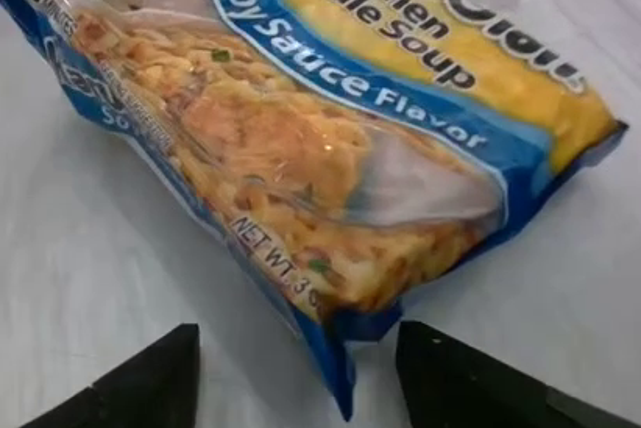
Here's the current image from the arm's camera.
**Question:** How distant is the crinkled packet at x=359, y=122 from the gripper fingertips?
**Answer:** The gap between the jaw tips and the crinkled packet at x=359, y=122 is about 4.8 centimeters.

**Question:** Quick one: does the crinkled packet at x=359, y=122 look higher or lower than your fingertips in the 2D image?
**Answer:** In the 2D image, the crinkled packet at x=359, y=122 appears higher than the fingertips.

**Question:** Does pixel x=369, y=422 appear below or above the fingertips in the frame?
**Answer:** In the frame, pixel x=369, y=422 is below the fingertips.

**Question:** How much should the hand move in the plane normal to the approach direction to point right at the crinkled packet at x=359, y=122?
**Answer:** In the gripper's own frame, pointing the fingers straight at the crinkled packet at x=359, y=122 calls for a shift of 1.2 centimeters right and 4.5 centimeters up.

